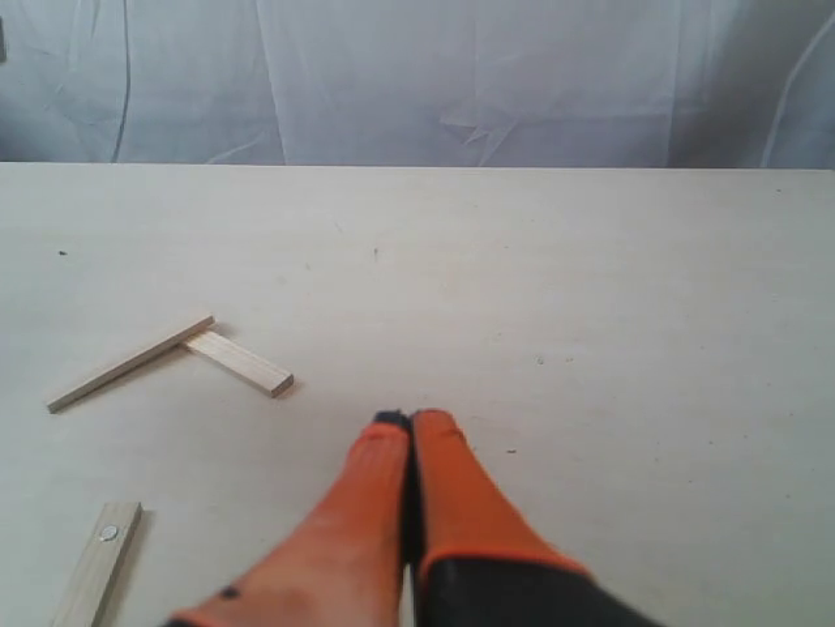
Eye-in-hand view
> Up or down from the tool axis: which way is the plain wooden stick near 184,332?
down
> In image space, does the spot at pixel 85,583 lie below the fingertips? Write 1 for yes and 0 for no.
1
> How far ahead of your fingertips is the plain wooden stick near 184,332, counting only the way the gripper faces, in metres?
about 0.29 m
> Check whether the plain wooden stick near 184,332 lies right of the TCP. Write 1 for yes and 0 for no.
0
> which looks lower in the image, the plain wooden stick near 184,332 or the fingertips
the fingertips
